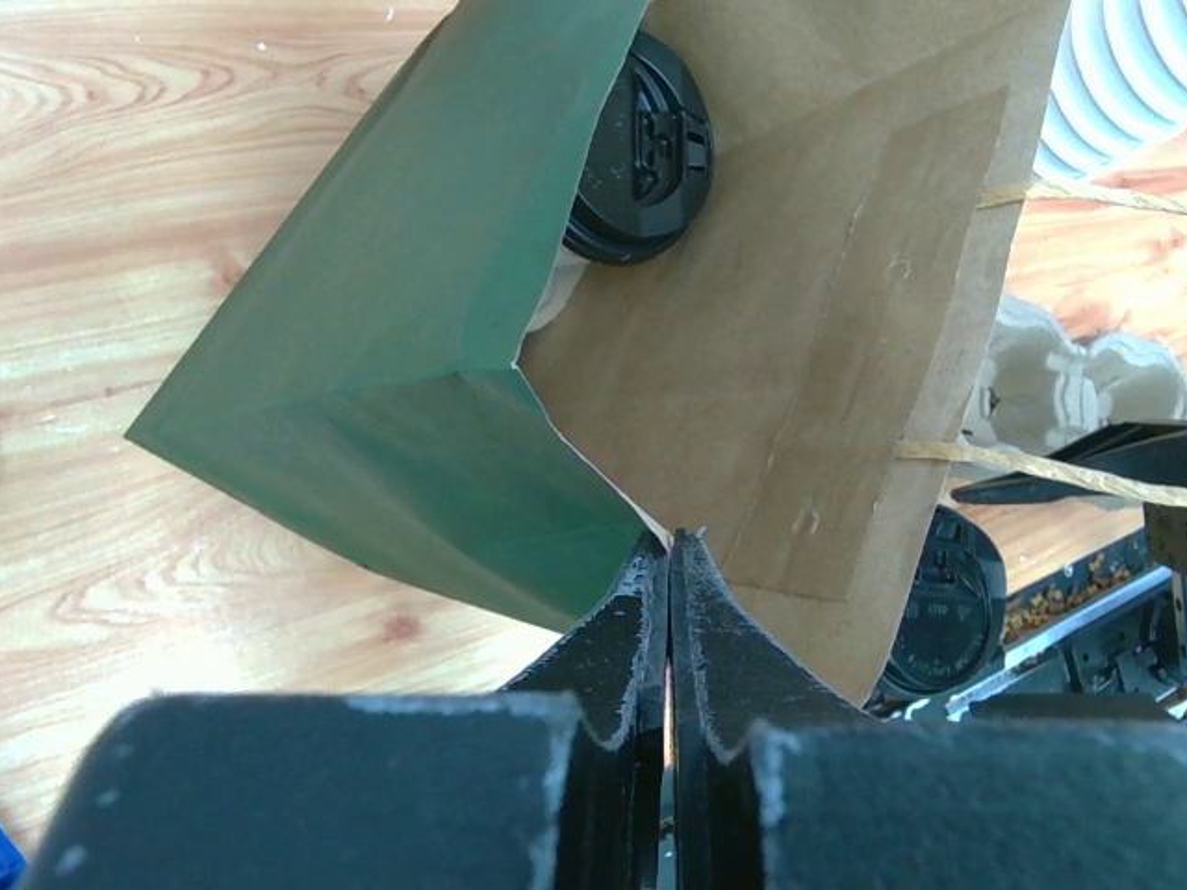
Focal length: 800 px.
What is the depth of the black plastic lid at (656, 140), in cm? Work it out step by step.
True size ≈ 7.4 cm
Edge pixels: (621, 263), (680, 60)
Size in the image = √((680 − 621)² + (263 − 60)²) = 211 px
Depth = focal length × true size ÷ size in the image = 800 × 7.4 ÷ 211 = 28.1 cm
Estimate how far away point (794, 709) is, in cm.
7.5
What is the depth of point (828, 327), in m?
0.22
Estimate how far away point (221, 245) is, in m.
0.36
